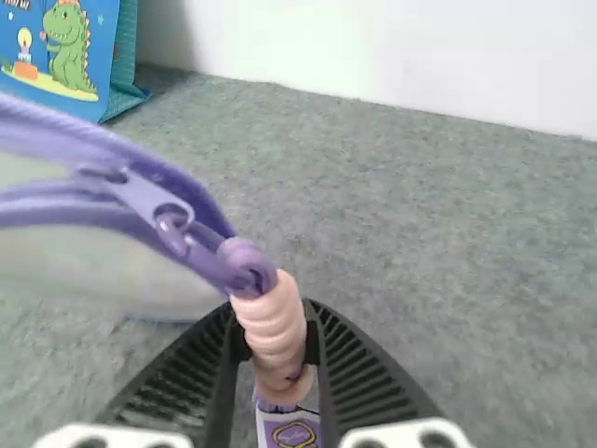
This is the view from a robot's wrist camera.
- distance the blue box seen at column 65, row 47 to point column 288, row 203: 29.0 cm
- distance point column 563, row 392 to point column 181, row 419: 22.8 cm
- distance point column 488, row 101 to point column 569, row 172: 10.1 cm
